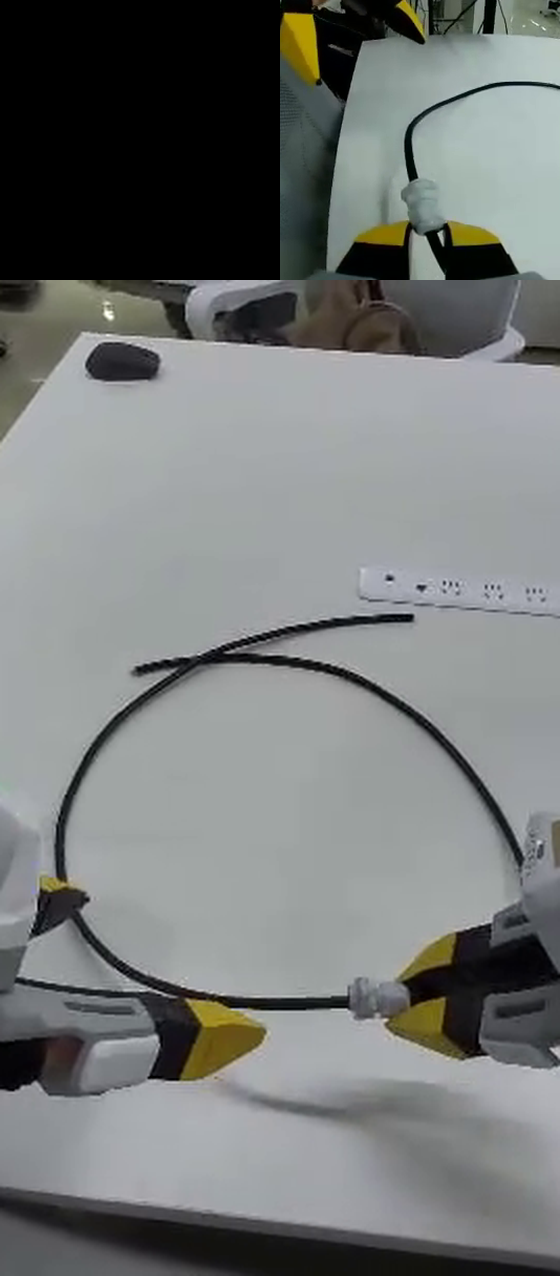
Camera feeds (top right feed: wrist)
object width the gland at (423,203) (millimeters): 19
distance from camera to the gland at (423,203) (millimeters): 122
